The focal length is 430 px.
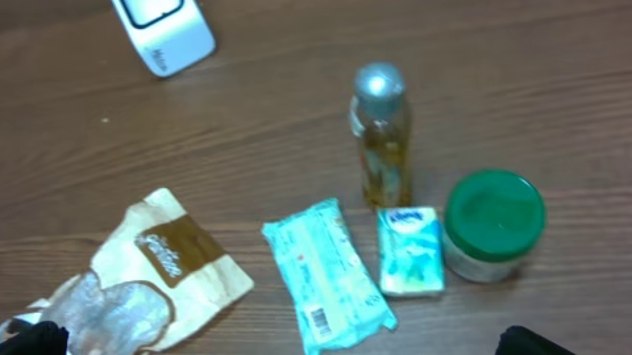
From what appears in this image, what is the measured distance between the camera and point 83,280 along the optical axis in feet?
1.299

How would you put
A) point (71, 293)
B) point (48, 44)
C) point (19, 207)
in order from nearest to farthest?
point (71, 293) → point (19, 207) → point (48, 44)

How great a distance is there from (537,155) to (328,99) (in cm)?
21.7

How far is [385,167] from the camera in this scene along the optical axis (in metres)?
0.333

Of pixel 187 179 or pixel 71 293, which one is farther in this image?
pixel 187 179

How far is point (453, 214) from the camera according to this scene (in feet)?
1.020

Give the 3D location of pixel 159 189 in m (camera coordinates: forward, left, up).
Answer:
(0.460, 0.172, -0.014)

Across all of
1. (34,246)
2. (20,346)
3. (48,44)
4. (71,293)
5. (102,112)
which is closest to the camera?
(20,346)

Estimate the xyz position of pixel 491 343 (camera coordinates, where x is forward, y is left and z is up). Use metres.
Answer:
(0.341, -0.139, -0.132)

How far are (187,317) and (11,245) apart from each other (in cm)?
26.5

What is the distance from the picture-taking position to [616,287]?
1.131ft

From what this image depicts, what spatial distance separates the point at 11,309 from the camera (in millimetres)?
434

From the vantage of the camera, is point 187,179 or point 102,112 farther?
point 102,112

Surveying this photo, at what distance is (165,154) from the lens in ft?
1.613

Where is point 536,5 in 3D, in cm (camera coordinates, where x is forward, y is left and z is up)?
(48.9, -24.3, 19.0)

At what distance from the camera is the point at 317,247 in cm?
37.5

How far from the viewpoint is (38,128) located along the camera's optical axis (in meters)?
0.553

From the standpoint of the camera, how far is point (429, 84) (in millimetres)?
467

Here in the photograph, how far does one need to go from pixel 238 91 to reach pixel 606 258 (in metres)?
0.403

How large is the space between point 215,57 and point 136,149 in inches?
6.14

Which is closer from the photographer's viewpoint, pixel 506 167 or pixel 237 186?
pixel 506 167

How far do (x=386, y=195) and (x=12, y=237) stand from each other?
0.435 meters

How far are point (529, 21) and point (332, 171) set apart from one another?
0.900ft
